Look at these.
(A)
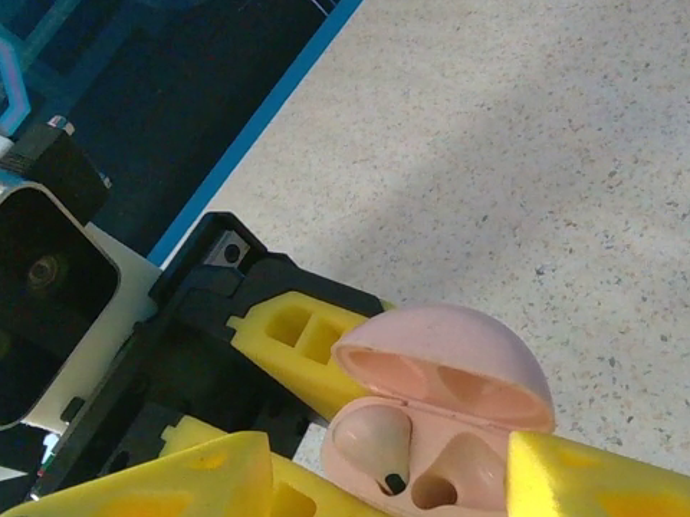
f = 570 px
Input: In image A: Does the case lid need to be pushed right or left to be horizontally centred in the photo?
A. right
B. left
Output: B
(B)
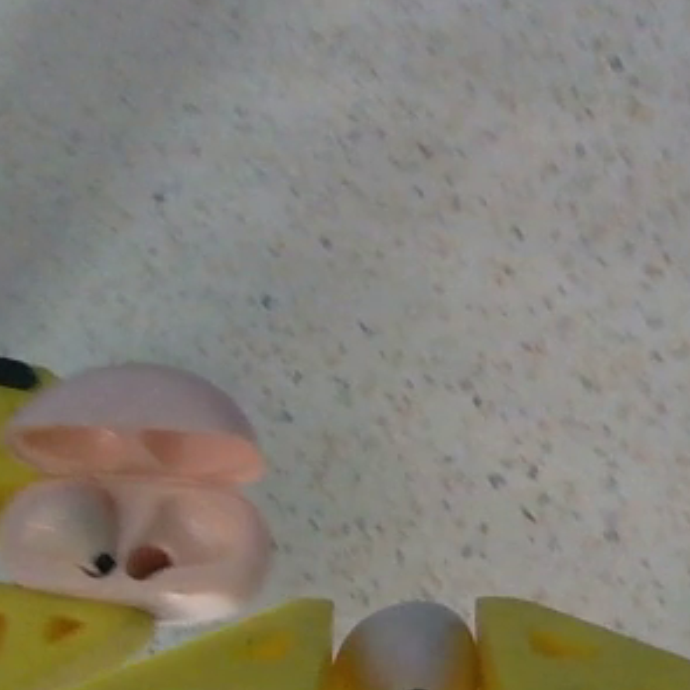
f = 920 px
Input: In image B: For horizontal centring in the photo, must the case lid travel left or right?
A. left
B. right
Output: B
